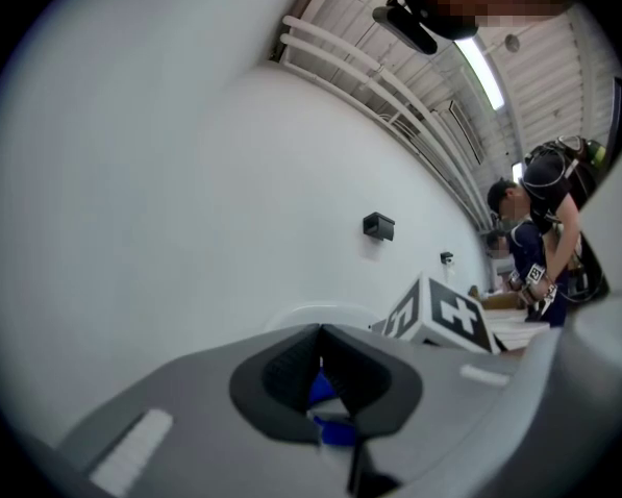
In this image, the depth of the spot at (251,291) is roughly fifty-three centimetres.
The camera is separated from the spot at (344,210) by eighty-two centimetres.
The distance of the spot at (251,291) from the spot at (439,175) is about two hundred eighty-eight centimetres.
The depth at the spot at (389,215) is one hundred one centimetres.
From the spot at (318,237) to the spot at (274,279) it is twenty-seven centimetres.
The z-distance from the camera to the spot at (436,249) is one hundred thirty centimetres.
The distance from the spot at (436,249) to the spot at (389,215) is seventy-eight centimetres.
